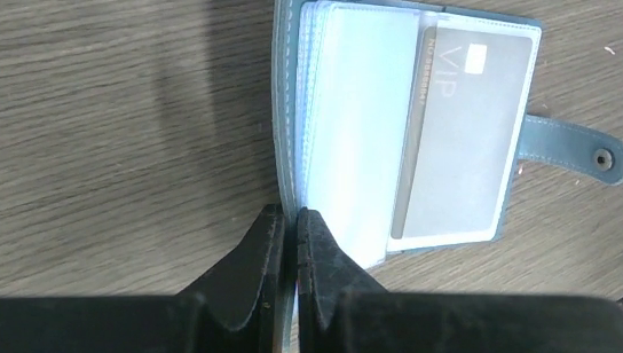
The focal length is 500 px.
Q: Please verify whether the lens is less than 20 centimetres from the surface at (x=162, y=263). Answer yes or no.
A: yes
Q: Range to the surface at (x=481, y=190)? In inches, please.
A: Around 8.6 inches.
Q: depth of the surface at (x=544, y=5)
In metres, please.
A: Roughly 0.218 metres.
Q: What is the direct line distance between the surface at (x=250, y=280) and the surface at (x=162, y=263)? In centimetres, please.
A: Approximately 9.2 centimetres.
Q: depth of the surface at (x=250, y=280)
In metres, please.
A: It's roughly 0.089 metres from the lens.
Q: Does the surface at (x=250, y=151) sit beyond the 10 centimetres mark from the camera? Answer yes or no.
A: yes
